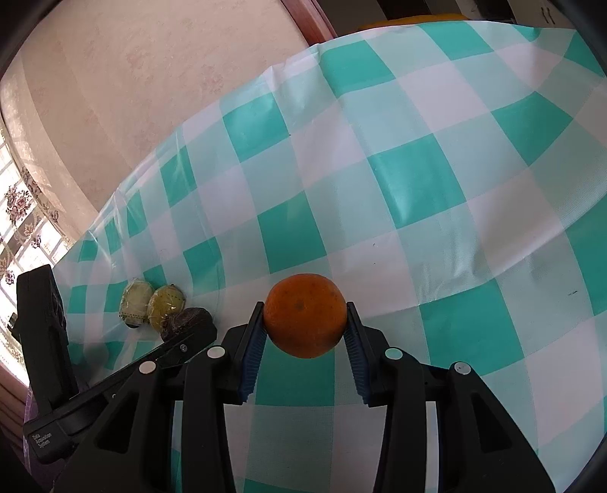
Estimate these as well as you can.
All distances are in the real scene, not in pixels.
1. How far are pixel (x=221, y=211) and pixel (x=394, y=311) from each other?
184 mm
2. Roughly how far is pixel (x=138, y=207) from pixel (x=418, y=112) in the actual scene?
351 mm
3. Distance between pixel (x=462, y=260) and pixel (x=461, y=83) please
141 mm
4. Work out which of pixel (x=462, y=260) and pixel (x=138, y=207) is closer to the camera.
Pixel (x=462, y=260)
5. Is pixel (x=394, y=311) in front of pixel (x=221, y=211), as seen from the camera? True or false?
True
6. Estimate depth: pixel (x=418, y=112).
138 mm
